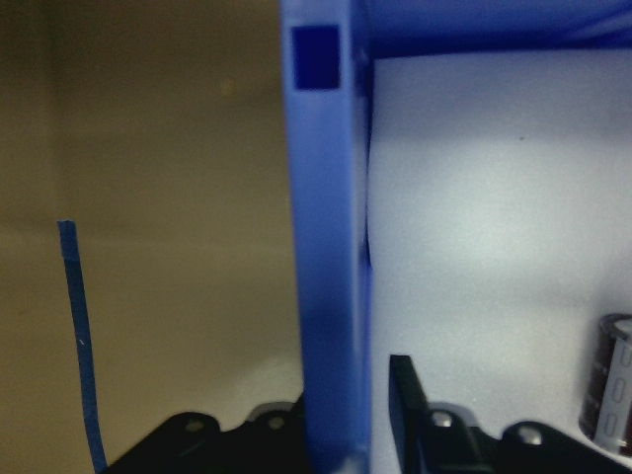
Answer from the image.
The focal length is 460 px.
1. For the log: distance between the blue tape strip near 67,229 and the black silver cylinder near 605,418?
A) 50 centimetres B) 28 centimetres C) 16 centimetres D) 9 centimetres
B
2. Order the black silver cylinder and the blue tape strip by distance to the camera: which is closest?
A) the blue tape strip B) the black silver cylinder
B
